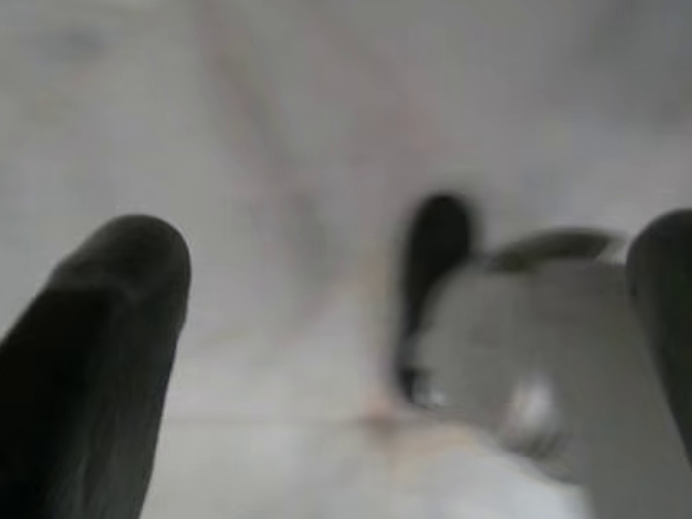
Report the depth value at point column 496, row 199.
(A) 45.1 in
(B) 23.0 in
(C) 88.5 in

(B)

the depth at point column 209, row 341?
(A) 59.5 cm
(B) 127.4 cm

(A)

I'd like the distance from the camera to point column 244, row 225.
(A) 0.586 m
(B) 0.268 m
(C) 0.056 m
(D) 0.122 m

(A)

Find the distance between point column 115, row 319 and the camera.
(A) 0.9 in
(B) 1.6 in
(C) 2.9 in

(C)

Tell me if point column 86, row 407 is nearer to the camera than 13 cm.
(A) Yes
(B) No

(A)

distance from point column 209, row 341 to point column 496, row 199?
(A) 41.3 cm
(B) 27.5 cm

(B)

